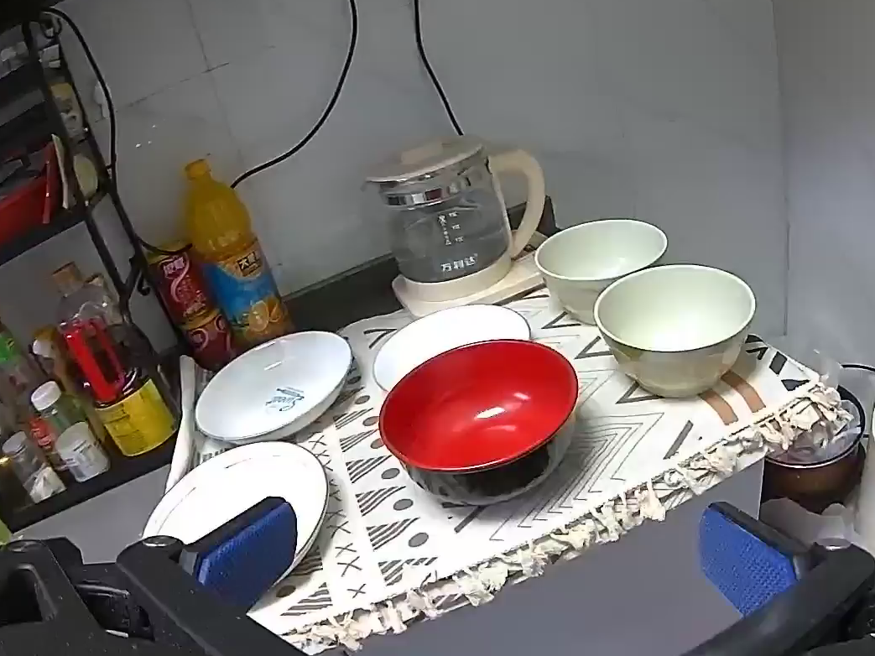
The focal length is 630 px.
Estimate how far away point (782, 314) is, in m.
1.328
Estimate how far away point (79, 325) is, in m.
0.569
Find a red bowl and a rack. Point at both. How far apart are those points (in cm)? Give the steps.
Red bowl: pixel (484, 403), depth ~ 57.0 cm
Rack: pixel (13, 116), depth ~ 56.7 cm
Offset in the image plane ~ 68.6 cm
Depth offset = 57.0 - 56.7 = 0.3 cm
Distance = sqrt(offset in the image plane**2 + depth offset**2) = sqrt(68.6**2 + 0.3**2) = 68.6 cm
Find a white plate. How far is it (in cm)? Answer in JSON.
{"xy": [269, 393], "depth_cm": 72.4}
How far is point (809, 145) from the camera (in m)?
1.055
